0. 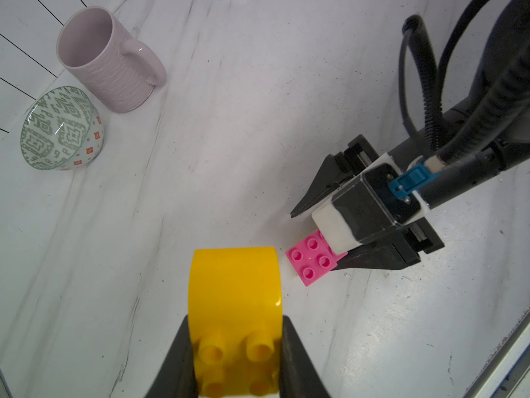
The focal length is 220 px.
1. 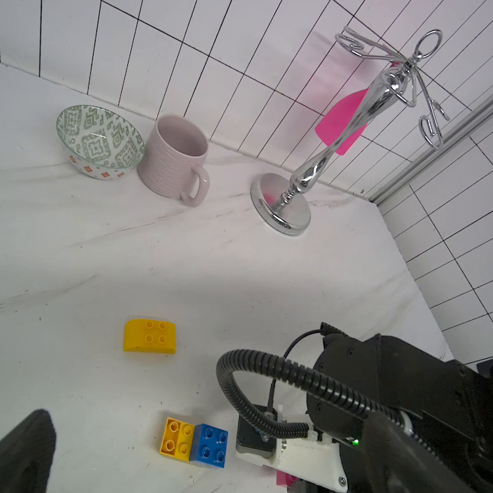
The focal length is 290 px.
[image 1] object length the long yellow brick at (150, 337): 0.060 m.
